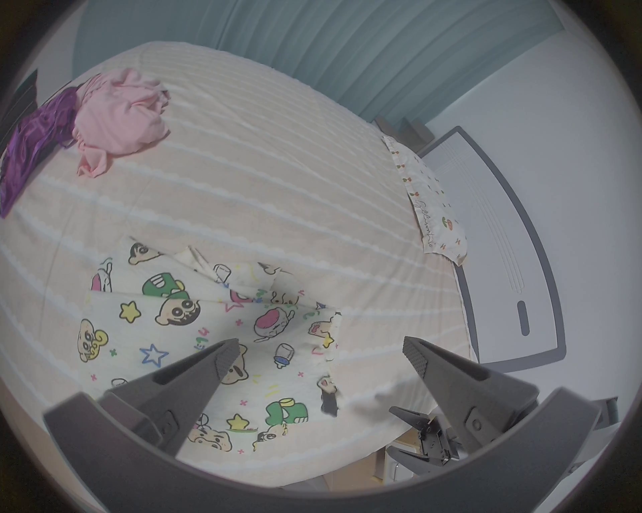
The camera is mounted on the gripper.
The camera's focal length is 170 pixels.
I want to know how far the spot at pixel (414, 309) is from the spot at pixel (163, 265).
Options: 51.5 centimetres | 33.9 centimetres | 14.6 centimetres | 22.3 centimetres
51.5 centimetres

Farther one, the spot at pixel (414, 309) or the spot at pixel (445, 126)?
Options: the spot at pixel (414, 309) | the spot at pixel (445, 126)
the spot at pixel (445, 126)

Which has the larger distance to the camera, the spot at pixel (431, 133) or the spot at pixel (265, 405)?
Options: the spot at pixel (265, 405) | the spot at pixel (431, 133)
the spot at pixel (431, 133)

Say the depth of the spot at pixel (289, 342).
Options: 9.3 centimetres | 20.3 centimetres | 4.3 centimetres
20.3 centimetres

Could you estimate how far the spot at pixel (163, 265) is from the camera?
Options: 56.7 centimetres | 111.5 centimetres | 28.8 centimetres | 14.7 centimetres
14.7 centimetres

What's the z-distance of the spot at pixel (404, 176) from the camera?
Options: 138.5 centimetres | 74.2 centimetres
74.2 centimetres

Tell me how far it is between the spot at pixel (445, 126) and the spot at pixel (404, 176).
Options: 37.7 centimetres | 88.3 centimetres | 57.7 centimetres | 135.2 centimetres
88.3 centimetres

